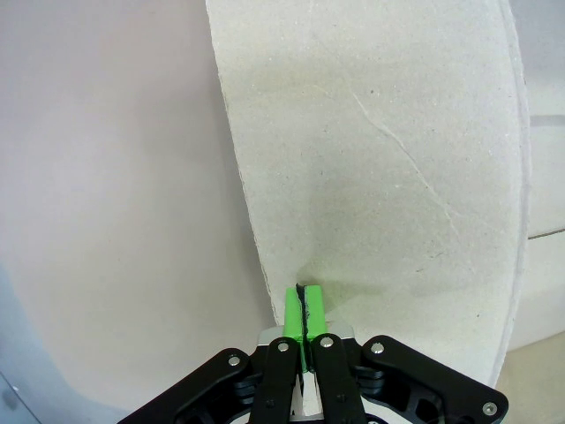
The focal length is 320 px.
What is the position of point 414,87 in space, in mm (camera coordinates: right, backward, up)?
(51, -109, 49)

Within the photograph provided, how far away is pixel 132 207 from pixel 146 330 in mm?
124

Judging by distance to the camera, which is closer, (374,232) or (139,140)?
(374,232)

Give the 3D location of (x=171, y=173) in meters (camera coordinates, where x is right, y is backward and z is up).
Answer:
(-0.077, -0.217, 0.030)

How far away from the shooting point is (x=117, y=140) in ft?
0.701

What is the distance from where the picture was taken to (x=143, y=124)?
20.7 cm

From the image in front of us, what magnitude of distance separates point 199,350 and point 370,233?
8.38 inches

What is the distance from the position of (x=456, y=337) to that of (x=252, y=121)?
14.7cm

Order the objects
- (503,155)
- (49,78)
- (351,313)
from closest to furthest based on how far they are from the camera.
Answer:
1. (503,155)
2. (351,313)
3. (49,78)

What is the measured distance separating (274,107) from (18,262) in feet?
1.147

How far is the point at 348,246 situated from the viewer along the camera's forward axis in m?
0.138

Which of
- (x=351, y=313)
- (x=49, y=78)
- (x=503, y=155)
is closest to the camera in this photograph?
(x=503, y=155)

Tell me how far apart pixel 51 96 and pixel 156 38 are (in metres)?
0.112

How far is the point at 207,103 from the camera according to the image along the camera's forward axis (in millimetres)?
198

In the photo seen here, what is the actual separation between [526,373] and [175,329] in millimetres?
328

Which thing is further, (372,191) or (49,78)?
(49,78)

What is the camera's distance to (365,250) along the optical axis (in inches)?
5.36

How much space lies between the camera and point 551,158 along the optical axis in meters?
0.176

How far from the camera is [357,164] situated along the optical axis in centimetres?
12.5

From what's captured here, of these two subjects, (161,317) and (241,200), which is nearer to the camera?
(241,200)

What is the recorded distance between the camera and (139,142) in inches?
8.36

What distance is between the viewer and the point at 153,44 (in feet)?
0.614

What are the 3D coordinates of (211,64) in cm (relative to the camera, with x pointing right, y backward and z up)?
(-4.5, -18.8, 9.9)
